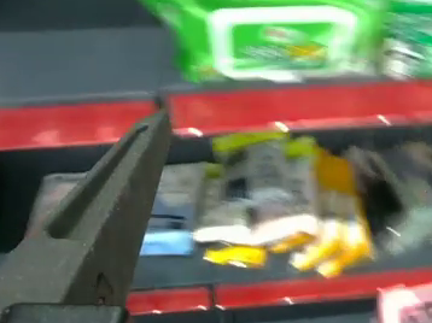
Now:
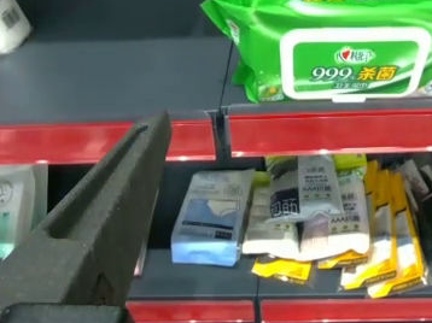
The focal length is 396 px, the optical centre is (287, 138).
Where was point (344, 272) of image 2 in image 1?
[297, 254]
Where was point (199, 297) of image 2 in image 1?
[154, 286]
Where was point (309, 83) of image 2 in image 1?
[242, 61]
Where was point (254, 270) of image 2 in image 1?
[207, 257]
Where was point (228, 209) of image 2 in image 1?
[180, 200]
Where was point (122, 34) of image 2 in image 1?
[63, 23]
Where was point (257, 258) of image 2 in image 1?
[211, 246]
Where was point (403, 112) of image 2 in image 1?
[333, 88]
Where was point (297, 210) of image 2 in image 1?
[248, 197]
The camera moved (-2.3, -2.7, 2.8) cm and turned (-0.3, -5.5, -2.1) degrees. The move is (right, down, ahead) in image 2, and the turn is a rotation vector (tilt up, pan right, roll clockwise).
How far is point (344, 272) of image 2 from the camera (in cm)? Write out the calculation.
In image 1: (297, 254)
Lens distortion: small
Without the rotation = (297, 254) rotated by (0.3, 5.5, 2.1) degrees = (331, 253)
Shift in y = 253 - 272 = -19 px
Pixels from centre = 253 - 138 = 115 px
Depth = (focal length × move down - pixels from centre × move ahead) / shift = (396 × (-2.7) - 115 × 2.8) / (-19) = (-1069.2 - 322) / (-19) = -1391.2 / (-19) = 73.2 cm
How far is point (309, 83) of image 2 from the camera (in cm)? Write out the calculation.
In image 1: (242, 61)
Lens distortion: small
Without the rotation = (242, 61) rotated by (0.3, 5.5, 2.1) degrees = (283, 58)
Shift in x = 283 - 309 = -26 px
Pixels from centre = 283 - 287 = -4 px
Depth = (focal length × move right - pixels from centre × move ahead) / shift = (396 × (-2.3) - (-4) × 2.8) / (-26) = (-910.8 - (-11.2)) / (-26) = -899.6 / (-26) = 34.6 cm
